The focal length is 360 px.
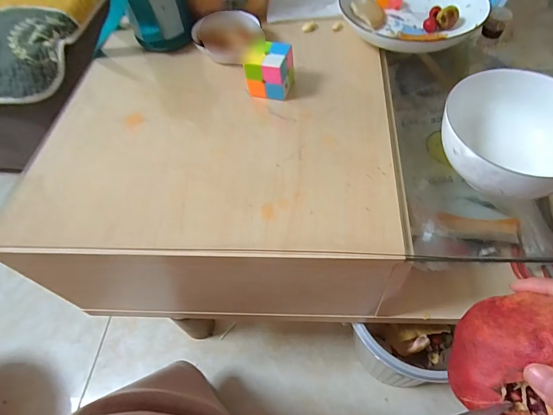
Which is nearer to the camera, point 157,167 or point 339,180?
point 339,180

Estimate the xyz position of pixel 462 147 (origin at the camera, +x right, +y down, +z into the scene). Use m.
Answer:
(0.169, -0.054, 0.312)

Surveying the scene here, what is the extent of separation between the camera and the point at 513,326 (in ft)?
0.671

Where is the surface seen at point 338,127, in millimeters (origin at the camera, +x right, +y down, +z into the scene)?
(77, -97, 435)

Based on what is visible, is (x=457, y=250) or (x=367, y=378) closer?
(x=457, y=250)

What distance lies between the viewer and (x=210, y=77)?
1.717 feet

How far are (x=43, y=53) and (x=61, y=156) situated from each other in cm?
45.2

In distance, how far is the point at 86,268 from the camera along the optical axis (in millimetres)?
670

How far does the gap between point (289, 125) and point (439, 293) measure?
0.316m

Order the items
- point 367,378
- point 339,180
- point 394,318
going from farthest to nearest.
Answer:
point 367,378
point 394,318
point 339,180

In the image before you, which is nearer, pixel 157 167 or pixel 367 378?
pixel 157 167

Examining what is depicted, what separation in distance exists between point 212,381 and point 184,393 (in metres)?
0.240

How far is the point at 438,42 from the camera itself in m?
0.457

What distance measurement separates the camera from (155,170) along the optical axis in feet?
1.437

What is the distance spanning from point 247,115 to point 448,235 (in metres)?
0.320

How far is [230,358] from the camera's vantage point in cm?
78.6

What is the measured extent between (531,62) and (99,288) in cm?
97.9

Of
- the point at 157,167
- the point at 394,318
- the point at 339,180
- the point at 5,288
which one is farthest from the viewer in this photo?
the point at 5,288

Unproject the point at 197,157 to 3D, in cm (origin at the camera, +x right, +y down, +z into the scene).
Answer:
(-9.2, -6.0, 44.2)

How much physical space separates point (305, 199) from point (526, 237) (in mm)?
343

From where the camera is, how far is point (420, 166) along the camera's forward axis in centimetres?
50.4

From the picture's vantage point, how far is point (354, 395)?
716 millimetres

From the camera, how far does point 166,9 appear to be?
51.2cm
